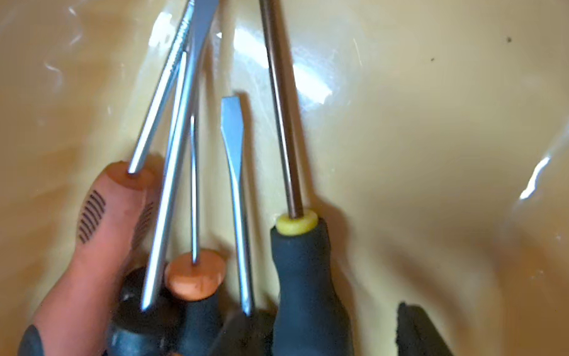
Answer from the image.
Question: Which is closest to the camera between the spot at pixel (537,75) and the spot at pixel (460,331)?
Answer: spot at pixel (537,75)

Question: Is the spot at pixel (73,189) at less than 40 centimeters from the camera? Reply YES or NO.
Answer: YES

Question: Which object lies further away from the lens, the spot at pixel (372,82) or the spot at pixel (134,307)?
Answer: spot at pixel (134,307)

Question: For this image, determine the depth of the spot at pixel (427,268). [centimetres] Just the number.
Answer: 14.1

Question: Distance of the spot at pixel (186,189) from the lens, in centimetres? Just the number.
Answer: 15.5

Question: Now find how far the spot at pixel (537,75) is from the spot at pixel (427,268). [centimetres] Just the number.
Answer: 6.6

